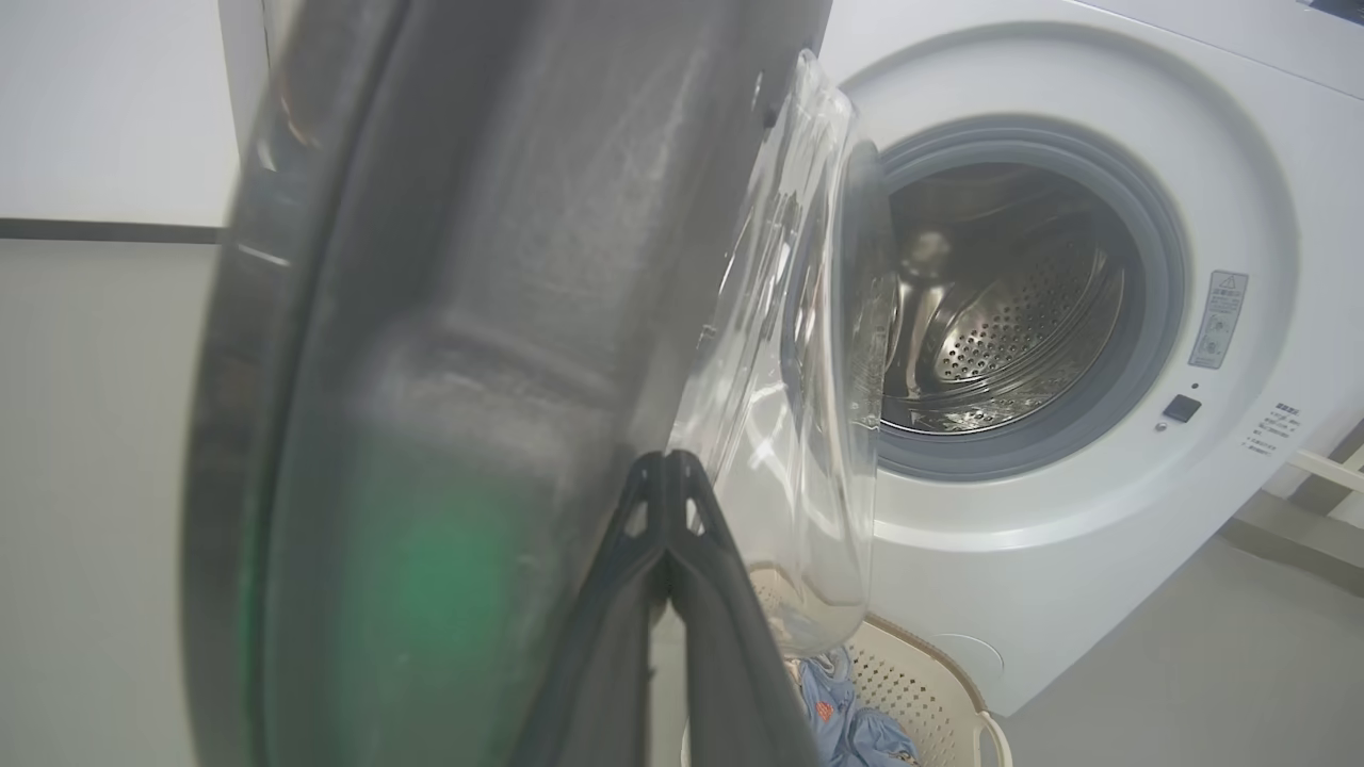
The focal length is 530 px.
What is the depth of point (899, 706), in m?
0.573
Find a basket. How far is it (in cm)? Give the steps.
Position in the image: (911, 683)
Edge pixels: (902, 727), (961, 671)
Size in the image = sqrt((961 - 902)^2 + (727 - 671)^2) = 81 px
Physical size: about 8.9 cm
Distance = focal length * physical size / size in the image = 530 * 8.9 / 81 = 58.2 cm
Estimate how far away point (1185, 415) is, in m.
0.439
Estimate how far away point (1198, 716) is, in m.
0.709
